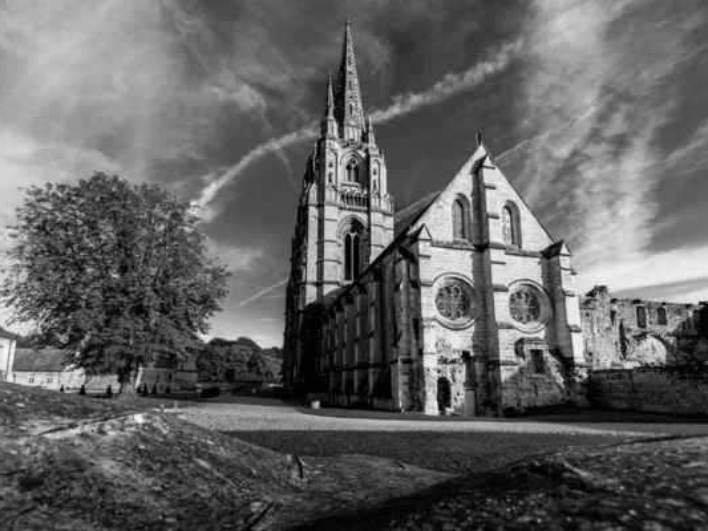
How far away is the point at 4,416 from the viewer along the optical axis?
2.04 m

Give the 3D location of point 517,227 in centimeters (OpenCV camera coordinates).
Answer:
(1018, -237, 2576)

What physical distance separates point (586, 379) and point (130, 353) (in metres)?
23.6

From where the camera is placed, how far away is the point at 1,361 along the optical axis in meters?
35.4

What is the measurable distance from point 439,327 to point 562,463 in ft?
68.9

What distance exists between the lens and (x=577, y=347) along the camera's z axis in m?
23.0

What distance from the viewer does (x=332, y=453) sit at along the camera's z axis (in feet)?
27.2

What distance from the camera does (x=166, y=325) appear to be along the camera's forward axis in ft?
65.5

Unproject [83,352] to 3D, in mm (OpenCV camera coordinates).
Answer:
(-13170, 4220, 19375)

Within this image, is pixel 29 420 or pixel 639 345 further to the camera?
pixel 639 345

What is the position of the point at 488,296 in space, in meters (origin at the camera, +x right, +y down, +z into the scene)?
(7.52, 1.75, 23.14)

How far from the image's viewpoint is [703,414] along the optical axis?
16589 mm

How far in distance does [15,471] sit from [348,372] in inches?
1167

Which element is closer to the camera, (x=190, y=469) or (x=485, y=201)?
(x=190, y=469)

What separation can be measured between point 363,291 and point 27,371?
51344mm

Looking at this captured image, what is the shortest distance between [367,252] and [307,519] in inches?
1830

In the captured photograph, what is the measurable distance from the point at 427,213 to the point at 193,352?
17.3 meters

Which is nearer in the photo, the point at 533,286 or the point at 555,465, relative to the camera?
the point at 555,465

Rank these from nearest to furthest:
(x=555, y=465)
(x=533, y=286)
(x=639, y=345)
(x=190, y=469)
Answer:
(x=555, y=465) < (x=190, y=469) < (x=533, y=286) < (x=639, y=345)

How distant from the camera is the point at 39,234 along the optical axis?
60.2 ft

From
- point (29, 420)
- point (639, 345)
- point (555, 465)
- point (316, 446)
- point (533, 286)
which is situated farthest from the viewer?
point (639, 345)

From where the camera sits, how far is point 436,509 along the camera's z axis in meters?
1.68

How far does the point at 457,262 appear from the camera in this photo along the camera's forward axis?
23.6 metres
